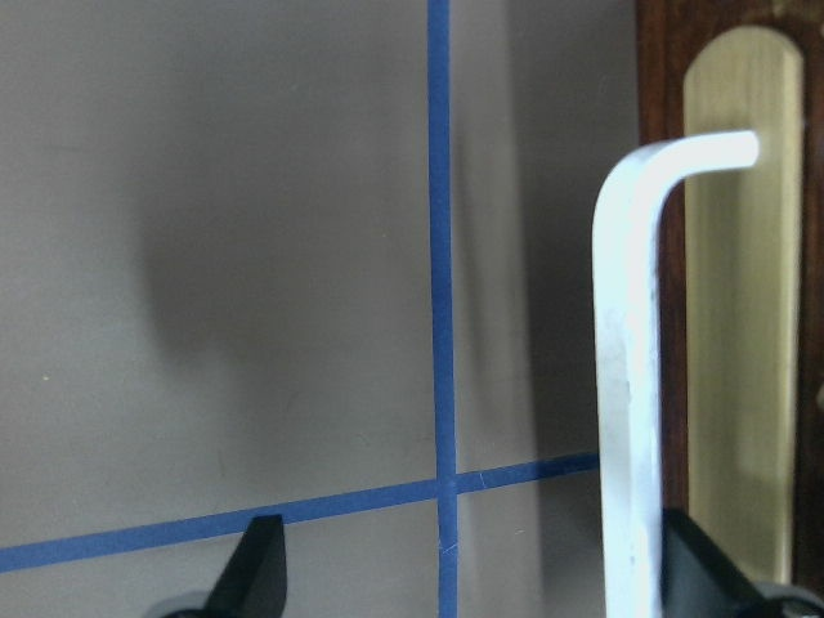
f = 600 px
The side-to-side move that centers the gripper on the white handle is 3.8cm to the right.
